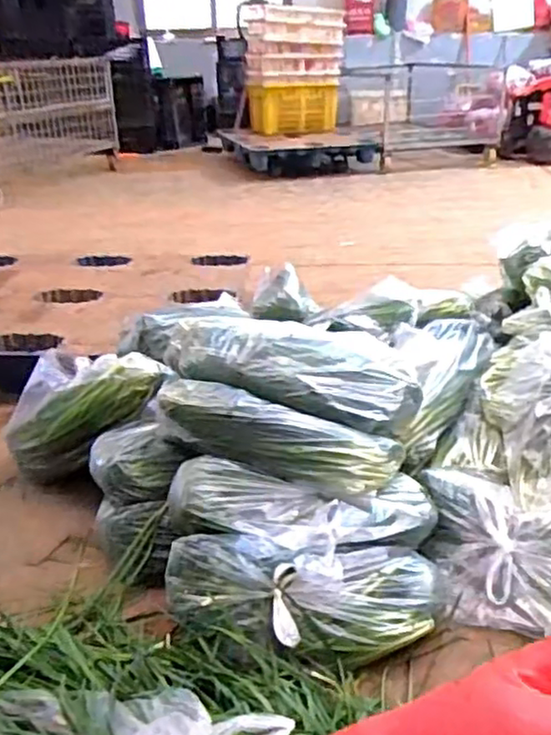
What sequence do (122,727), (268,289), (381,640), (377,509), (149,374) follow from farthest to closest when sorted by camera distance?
(268,289)
(149,374)
(377,509)
(381,640)
(122,727)

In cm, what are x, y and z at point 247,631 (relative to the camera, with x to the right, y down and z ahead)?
(-4.3, 40.7, 98.0)

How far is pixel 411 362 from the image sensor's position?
1.344 metres

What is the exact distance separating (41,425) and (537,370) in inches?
39.67

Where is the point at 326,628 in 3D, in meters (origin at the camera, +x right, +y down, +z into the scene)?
(0.079, 0.403, 0.982)

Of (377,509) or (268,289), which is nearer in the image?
(377,509)

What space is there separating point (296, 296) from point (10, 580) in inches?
40.42

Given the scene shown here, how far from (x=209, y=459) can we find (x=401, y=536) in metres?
0.361

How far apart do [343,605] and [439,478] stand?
1.057 feet

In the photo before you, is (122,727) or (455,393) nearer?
(122,727)

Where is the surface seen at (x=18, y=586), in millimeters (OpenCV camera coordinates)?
(-486, 415, 1214)

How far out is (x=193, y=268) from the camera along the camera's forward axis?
8.203 ft

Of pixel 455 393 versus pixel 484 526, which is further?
pixel 455 393

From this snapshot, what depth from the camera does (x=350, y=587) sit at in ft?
3.329

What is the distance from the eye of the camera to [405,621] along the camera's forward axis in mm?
1007

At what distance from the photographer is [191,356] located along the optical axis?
50.51 inches

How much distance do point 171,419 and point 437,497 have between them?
509mm

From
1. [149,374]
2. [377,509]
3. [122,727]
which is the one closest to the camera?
[122,727]

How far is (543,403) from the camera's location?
1224 millimetres

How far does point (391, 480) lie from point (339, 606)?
0.930 ft

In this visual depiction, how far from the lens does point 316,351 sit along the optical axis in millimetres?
1280

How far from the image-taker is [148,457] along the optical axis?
125.1 centimetres

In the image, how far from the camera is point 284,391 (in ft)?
3.987
